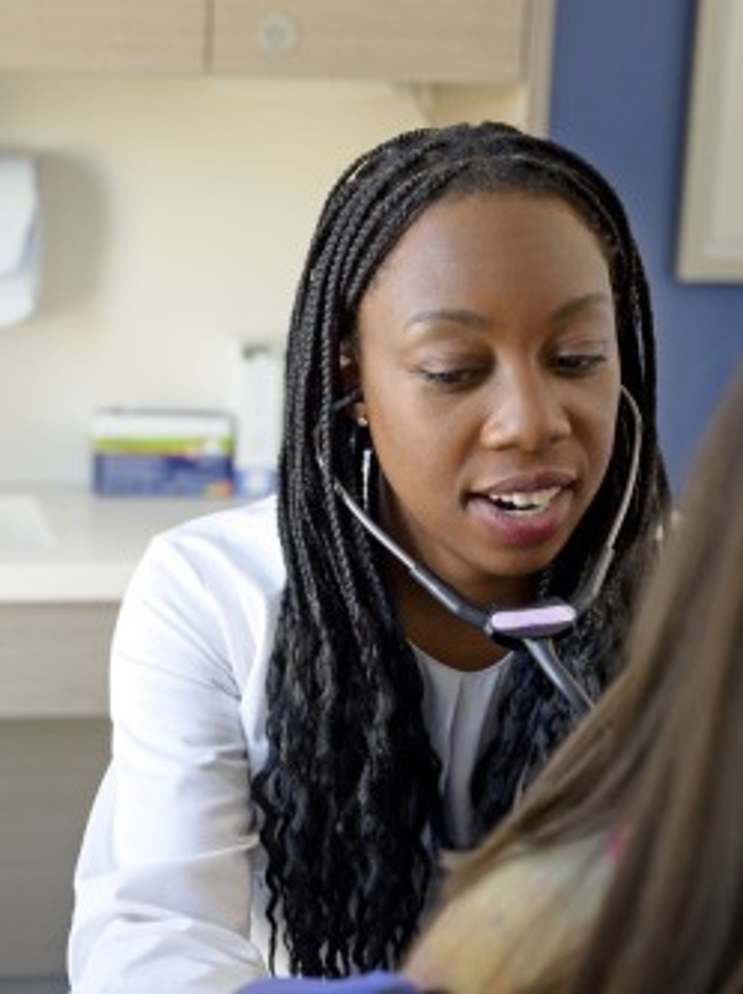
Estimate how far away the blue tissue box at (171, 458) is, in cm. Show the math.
Edge pixels: (91, 451), (234, 454)
True size ≈ 20.2 cm
Size in pixels = √((234 - 91)² + (454 - 451)²) = 143 px
Focal length ≈ 1900 px
Depth = focal length · true size / size in pixels = 1900 · 20.2 / 143 = 268.4 cm
